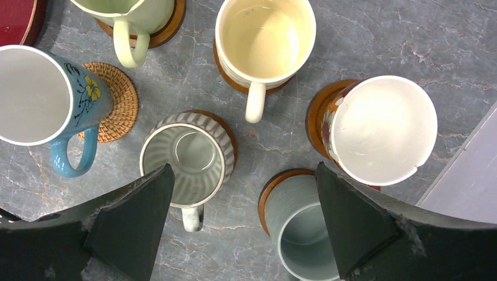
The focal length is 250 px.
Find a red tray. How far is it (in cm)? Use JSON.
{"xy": [17, 19], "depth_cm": 29.5}
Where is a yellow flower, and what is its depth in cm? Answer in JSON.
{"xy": [92, 86], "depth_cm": 24.0}
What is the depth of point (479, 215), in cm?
32.8
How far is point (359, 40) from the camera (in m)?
0.325
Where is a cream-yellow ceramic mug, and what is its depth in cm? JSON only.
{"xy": [264, 32], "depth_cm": 30.1}
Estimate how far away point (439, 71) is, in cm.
33.7
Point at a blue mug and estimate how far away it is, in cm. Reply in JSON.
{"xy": [55, 96], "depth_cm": 28.0}
